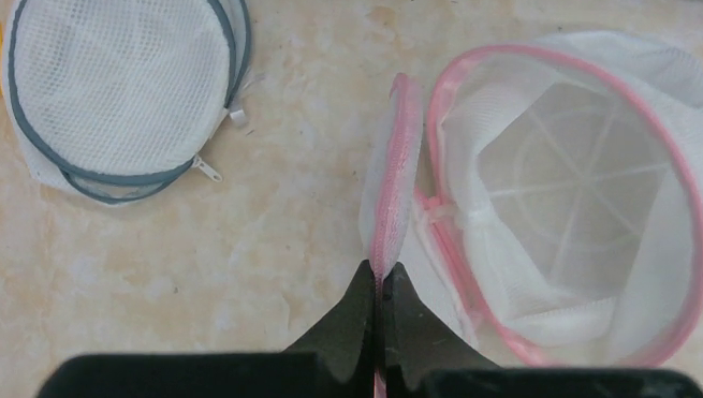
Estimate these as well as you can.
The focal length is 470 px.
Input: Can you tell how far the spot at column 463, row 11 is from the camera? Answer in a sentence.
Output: I'd say 314 millimetres.
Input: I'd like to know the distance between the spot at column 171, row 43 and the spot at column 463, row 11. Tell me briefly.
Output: Around 204 millimetres.
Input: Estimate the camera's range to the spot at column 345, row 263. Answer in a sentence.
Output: It's about 321 millimetres away.
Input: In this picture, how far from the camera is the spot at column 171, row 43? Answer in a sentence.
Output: The spot at column 171, row 43 sits about 337 millimetres away.
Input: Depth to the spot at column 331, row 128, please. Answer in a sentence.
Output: It's roughly 332 millimetres from the lens.
